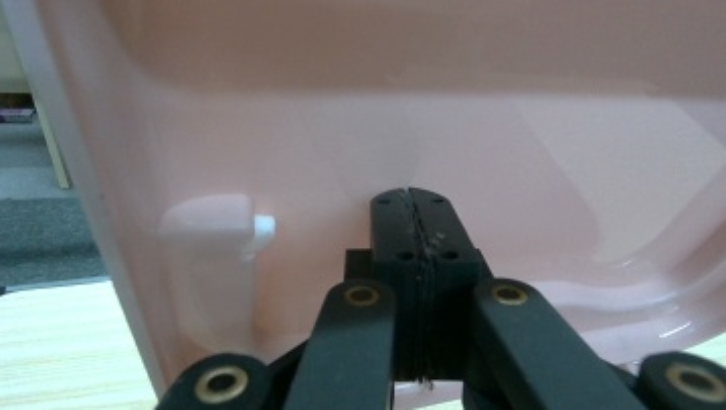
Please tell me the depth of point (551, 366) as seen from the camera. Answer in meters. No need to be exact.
0.05 m
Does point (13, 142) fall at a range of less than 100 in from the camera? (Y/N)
Y
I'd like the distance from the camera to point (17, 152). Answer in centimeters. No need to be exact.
156 cm
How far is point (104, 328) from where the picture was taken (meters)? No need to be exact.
0.32 m
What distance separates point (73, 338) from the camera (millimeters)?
309 mm
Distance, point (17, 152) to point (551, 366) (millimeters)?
1961 mm
